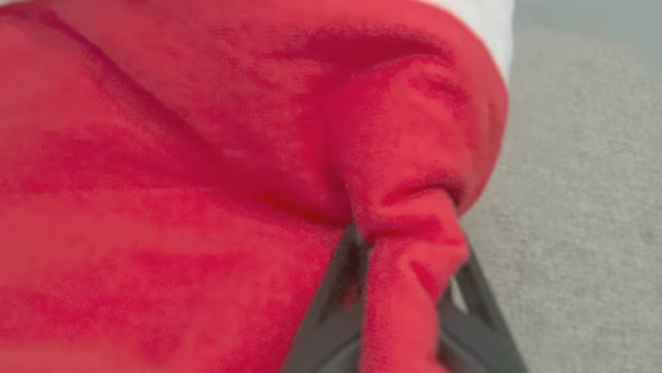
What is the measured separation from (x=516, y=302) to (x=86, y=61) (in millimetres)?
123

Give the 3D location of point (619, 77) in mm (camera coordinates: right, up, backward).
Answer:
(128, 49, -254)

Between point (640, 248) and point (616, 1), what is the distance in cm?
41.3

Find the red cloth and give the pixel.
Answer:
(55, 284)

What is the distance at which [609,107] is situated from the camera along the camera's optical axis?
236mm

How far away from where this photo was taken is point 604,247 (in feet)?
0.59

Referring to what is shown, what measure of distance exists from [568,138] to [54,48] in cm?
16.8

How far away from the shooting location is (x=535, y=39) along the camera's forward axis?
266 millimetres

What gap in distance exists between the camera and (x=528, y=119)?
21.9 cm

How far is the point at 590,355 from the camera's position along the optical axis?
0.15 m

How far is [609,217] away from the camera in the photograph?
19.0 cm

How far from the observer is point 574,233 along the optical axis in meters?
0.18

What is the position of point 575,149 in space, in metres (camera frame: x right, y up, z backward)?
(0.090, 0.014, -0.211)

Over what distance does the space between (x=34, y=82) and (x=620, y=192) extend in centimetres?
17.8

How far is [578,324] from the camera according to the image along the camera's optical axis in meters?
0.16
